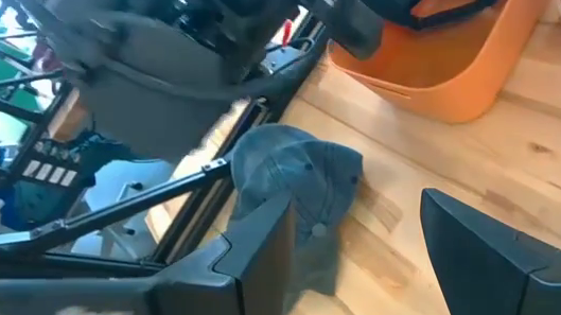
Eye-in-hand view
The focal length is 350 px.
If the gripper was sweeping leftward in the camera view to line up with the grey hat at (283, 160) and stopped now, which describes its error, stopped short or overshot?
stopped short
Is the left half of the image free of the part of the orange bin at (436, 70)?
yes
